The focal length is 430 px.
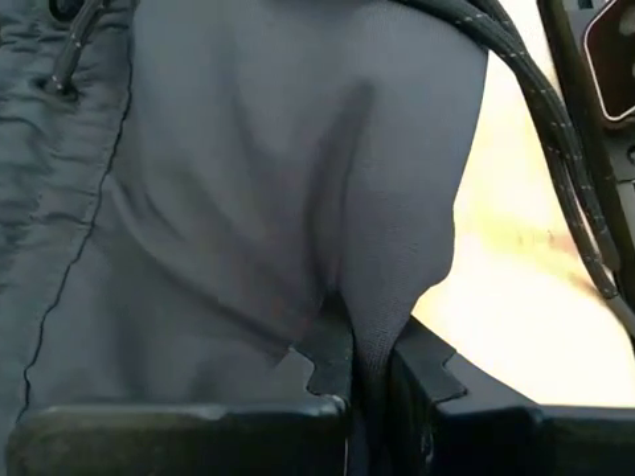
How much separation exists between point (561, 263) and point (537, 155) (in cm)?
4.7

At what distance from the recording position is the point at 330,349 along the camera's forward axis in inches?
2.91

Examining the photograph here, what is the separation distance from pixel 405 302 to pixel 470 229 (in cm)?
10.1

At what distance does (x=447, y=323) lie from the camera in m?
0.163

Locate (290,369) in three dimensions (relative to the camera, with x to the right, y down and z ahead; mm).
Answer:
(-4, 21, 67)

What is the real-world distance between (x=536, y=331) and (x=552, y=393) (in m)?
0.023

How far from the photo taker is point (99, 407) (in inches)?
1.37

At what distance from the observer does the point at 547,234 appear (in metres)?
0.174

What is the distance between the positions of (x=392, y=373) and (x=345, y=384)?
0.015 metres

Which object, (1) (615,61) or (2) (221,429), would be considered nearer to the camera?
(2) (221,429)

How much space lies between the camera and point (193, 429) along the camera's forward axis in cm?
3.4

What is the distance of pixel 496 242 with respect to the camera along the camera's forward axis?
172 millimetres

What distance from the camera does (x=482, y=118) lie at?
0.187m

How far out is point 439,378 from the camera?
0.211 feet

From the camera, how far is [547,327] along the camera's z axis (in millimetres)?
164

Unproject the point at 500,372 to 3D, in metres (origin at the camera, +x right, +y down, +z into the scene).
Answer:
(0.068, 0.050, 0.159)

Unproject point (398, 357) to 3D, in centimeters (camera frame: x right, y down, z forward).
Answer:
(1.4, 2.0, 7.3)

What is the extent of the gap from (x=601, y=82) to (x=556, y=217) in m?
0.056

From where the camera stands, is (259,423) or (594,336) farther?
(594,336)

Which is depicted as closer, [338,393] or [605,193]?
[338,393]

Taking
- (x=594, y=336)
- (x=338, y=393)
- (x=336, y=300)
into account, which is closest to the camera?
(x=338, y=393)

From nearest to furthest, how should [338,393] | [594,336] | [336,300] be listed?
[338,393], [336,300], [594,336]
